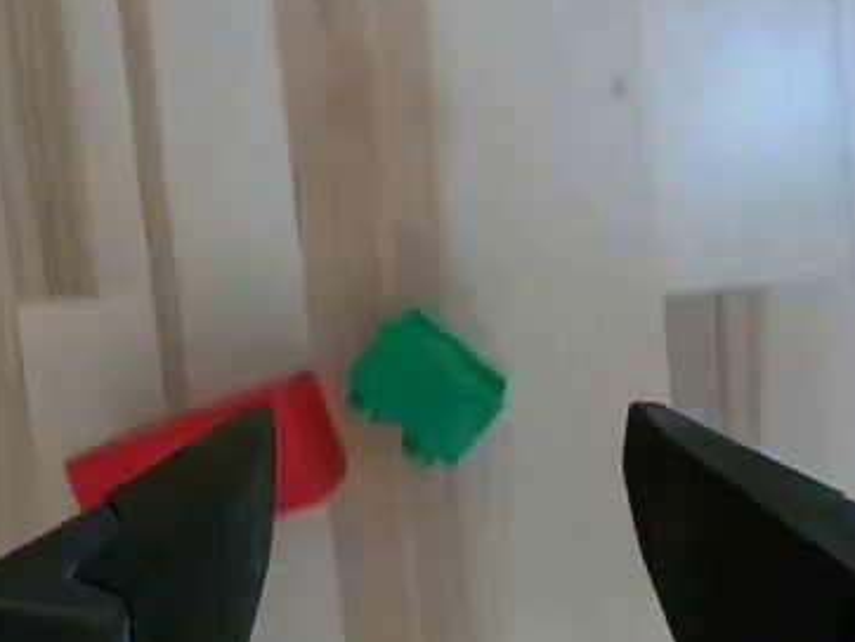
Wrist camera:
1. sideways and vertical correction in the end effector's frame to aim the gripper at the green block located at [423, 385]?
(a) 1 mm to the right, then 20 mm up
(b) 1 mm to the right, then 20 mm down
(b) 1 mm to the right, then 20 mm down
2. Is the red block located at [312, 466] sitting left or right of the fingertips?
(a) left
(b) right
(a) left
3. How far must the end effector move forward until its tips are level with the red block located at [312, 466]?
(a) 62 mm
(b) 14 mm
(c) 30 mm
(a) 62 mm
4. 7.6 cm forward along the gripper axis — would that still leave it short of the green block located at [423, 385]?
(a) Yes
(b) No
(b) No
